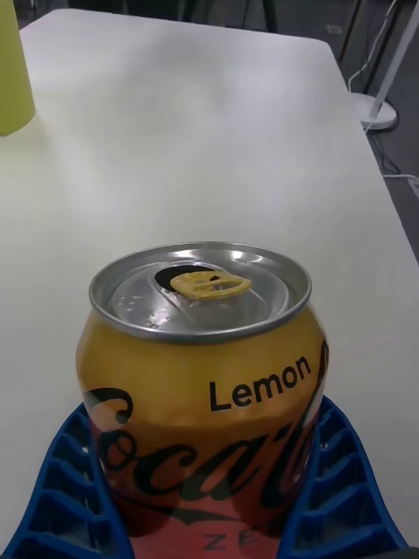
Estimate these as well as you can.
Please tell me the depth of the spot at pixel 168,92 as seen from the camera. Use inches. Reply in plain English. Around 20.3 in.
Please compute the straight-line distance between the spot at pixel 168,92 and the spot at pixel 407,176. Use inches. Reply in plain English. Looks like 67.6 in.
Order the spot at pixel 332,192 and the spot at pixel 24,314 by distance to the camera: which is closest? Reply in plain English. Looks like the spot at pixel 24,314.
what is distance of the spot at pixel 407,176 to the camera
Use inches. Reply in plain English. 70.7 in from the camera.
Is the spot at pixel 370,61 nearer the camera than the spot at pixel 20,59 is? No.
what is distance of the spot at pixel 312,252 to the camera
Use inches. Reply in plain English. I'd say 12.1 in.
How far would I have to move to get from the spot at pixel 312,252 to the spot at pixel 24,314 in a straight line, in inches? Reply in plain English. Approximately 9.4 in.
